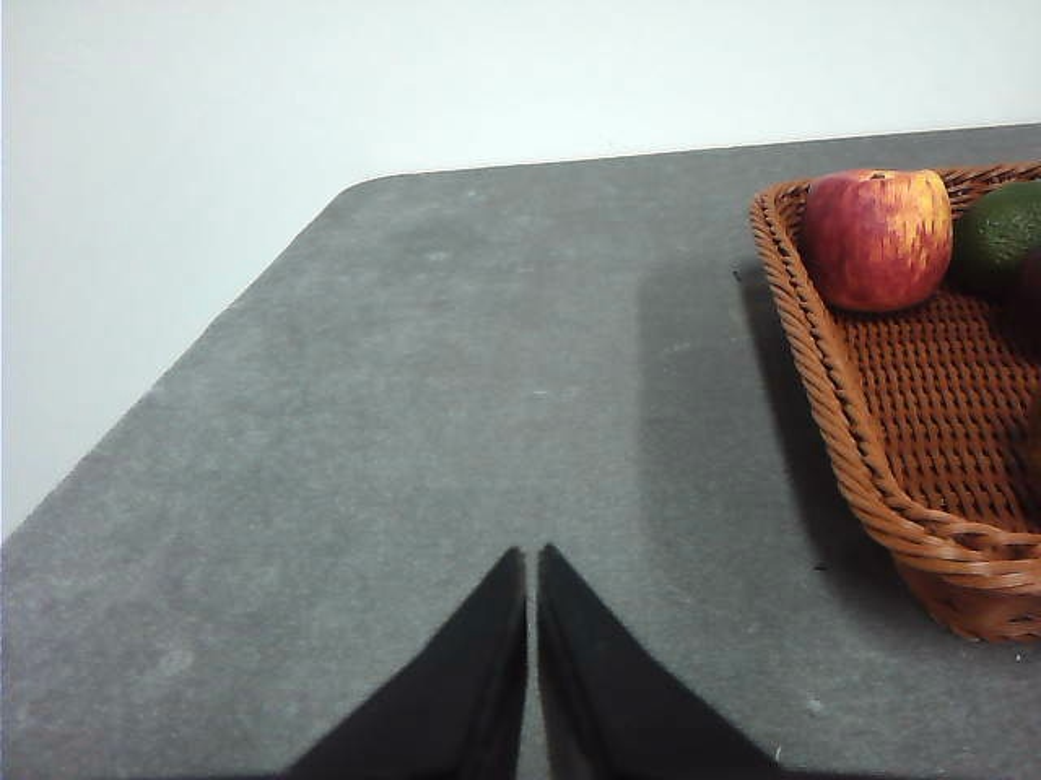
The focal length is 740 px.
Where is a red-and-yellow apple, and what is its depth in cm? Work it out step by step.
Pixel: (875, 226)
Opposite edges: (875, 169), (875, 311)
Apparent size = 311 - 169 = 142 px
Actual size ≈ 6.8 cm
Distance = focal length · actual size / apparent size = 740 · 6.8 / 142 = 35.4 cm
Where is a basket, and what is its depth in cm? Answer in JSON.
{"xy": [919, 394], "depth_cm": 32.2}
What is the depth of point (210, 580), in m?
0.29
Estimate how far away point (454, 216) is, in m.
0.62
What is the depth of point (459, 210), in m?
0.63
